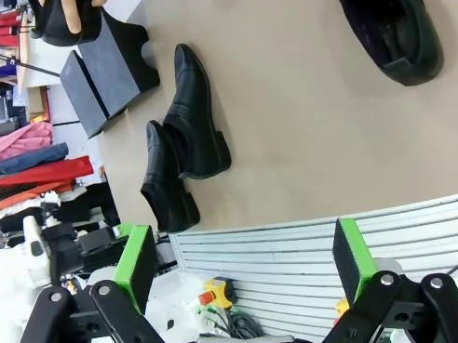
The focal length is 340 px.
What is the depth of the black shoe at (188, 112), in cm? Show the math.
True span ≈ 9.1 cm
Endpoints: (165, 119), (211, 106)
Apparent span = √((211 − 165)² + (119 − 106)²) = 48 px
Depth = focal length × true span ÷ apparent span = 340 × 9.1 ÷ 48 = 64.5 cm
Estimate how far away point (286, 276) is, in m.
0.78
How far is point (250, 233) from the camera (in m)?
0.85
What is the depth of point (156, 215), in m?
0.67
